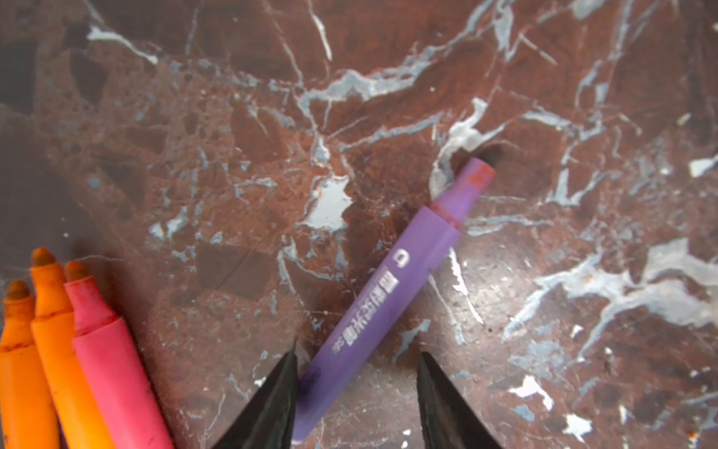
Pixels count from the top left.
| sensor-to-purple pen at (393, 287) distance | 8 cm |
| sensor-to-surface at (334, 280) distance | 10 cm |
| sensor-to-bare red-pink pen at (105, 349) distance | 10 cm |
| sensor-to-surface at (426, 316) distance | 10 cm |
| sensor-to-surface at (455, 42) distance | 8 cm |
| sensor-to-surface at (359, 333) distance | 8 cm |
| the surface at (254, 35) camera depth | 8 cm |
